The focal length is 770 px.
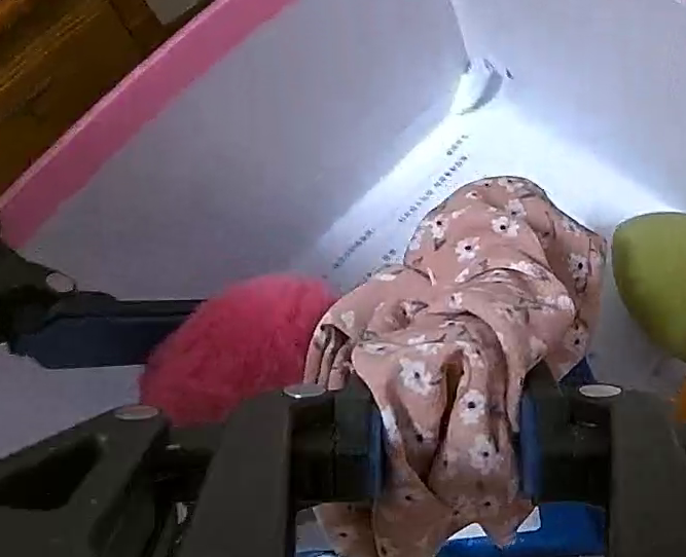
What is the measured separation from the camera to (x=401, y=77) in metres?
0.256

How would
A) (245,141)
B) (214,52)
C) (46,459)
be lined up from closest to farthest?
(46,459) < (214,52) < (245,141)

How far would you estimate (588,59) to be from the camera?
21.3 centimetres

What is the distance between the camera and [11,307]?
165 millimetres

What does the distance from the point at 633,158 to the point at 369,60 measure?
0.302 ft

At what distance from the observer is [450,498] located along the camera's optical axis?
4.76 inches

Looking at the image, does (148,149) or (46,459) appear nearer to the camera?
(46,459)

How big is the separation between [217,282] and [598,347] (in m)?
0.126

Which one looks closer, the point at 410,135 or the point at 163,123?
the point at 163,123

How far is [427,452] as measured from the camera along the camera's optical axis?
0.120 m

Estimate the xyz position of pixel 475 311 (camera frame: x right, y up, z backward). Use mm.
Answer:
(23, -6, -132)

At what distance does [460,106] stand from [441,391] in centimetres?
18.0

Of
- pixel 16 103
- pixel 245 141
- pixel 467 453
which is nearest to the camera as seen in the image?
pixel 467 453

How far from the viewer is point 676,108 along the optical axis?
0.194 meters

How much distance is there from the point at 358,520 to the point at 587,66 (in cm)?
15.5

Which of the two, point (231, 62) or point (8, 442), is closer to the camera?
point (231, 62)

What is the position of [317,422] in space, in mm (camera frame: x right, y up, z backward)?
(-4, -21, -111)

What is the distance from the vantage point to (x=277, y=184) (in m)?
0.249

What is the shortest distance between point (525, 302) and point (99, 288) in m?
0.139

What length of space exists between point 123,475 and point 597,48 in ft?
0.586

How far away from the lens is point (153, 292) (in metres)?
0.241

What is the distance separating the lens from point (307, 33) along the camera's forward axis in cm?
21.9

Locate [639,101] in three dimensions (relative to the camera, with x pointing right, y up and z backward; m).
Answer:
(0.086, 0.051, -0.208)
